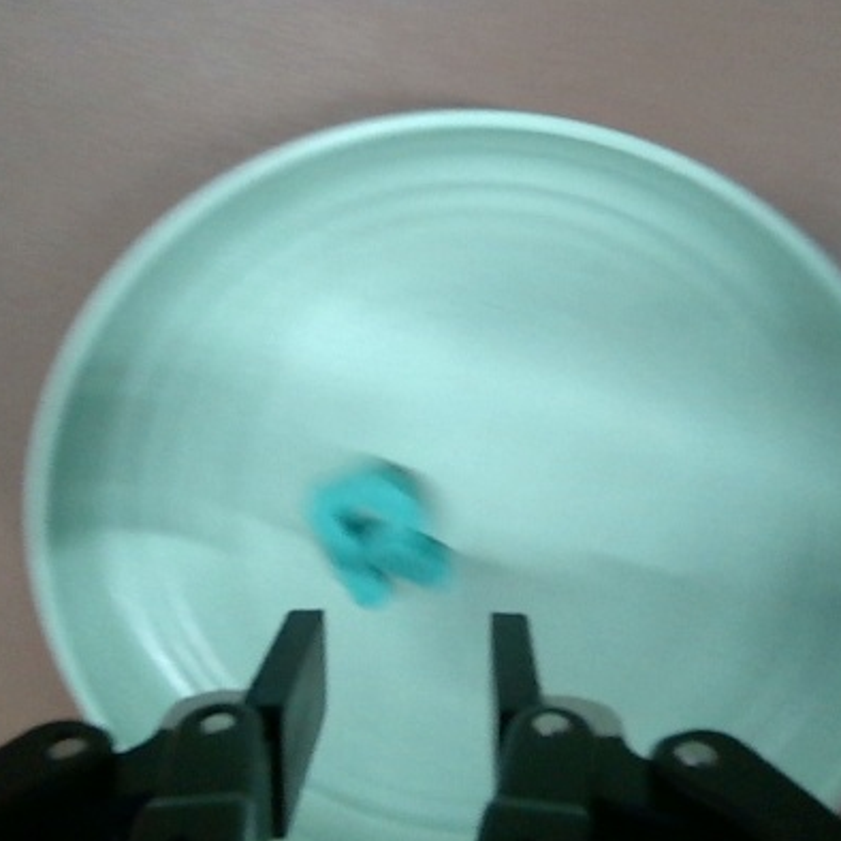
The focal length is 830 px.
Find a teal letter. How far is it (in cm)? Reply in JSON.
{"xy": [376, 534], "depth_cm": 19.8}
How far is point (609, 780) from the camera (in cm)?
11.1
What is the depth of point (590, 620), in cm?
20.6
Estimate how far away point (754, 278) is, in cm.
17.2
